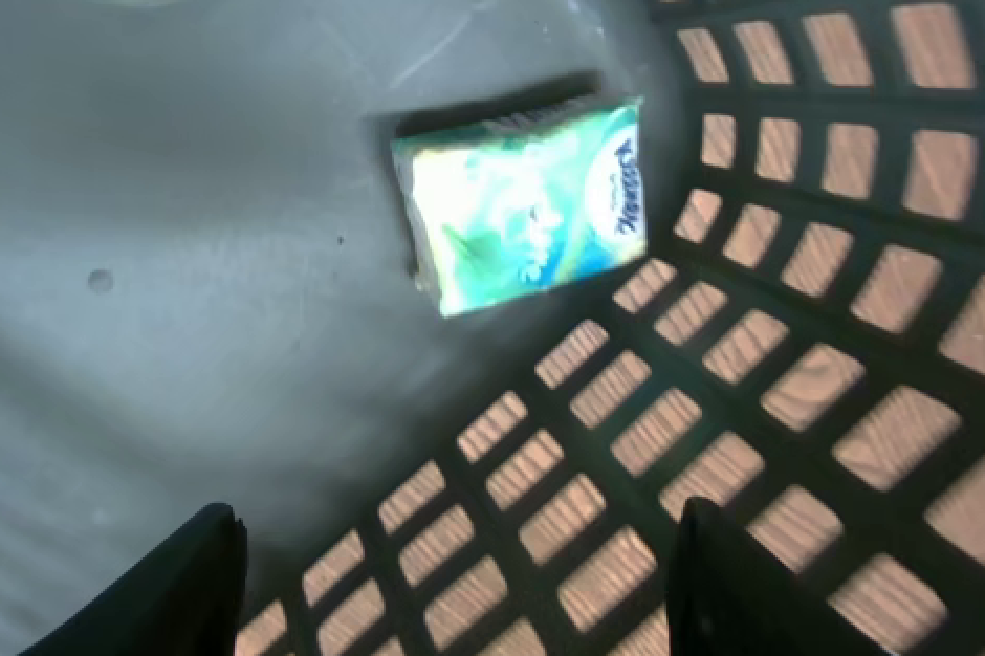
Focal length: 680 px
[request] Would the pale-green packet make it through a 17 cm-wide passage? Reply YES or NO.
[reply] YES
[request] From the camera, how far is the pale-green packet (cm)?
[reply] 19.6 cm
